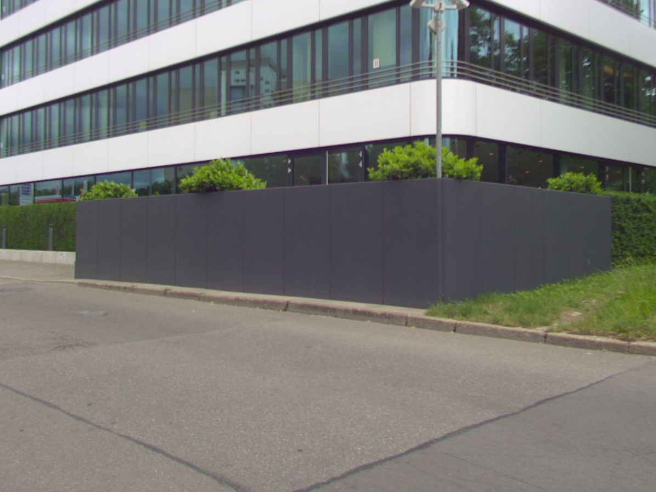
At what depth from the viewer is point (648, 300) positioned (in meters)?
7.25

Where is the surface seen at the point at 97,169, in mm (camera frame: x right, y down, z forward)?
(-9492, -3075, 22099)

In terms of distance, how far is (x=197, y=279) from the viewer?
10774 millimetres

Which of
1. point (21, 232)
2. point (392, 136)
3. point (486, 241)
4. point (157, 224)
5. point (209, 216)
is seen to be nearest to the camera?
point (486, 241)

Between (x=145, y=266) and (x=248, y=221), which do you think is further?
(x=145, y=266)

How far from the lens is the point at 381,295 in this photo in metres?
8.34

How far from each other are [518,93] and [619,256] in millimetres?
5138

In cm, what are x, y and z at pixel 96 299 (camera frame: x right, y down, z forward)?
(-445, 99, 1042)

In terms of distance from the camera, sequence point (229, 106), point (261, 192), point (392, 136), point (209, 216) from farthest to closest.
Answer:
1. point (229, 106)
2. point (392, 136)
3. point (209, 216)
4. point (261, 192)

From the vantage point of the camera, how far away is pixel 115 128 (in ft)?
72.3

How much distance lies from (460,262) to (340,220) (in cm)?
198

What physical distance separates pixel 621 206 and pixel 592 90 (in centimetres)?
2102

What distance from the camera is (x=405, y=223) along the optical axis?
806 centimetres

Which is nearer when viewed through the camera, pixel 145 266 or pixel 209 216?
pixel 209 216

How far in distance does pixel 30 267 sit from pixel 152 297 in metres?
10.9

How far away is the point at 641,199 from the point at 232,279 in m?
9.68

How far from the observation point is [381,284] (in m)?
8.35

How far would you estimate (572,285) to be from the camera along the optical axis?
33.1 feet

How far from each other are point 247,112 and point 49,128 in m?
13.4

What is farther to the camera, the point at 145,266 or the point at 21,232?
the point at 21,232

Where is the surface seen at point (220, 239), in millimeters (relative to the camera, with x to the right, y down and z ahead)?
(-2068, -126, 10439)

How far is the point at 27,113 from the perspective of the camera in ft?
88.5

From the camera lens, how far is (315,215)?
29.7ft
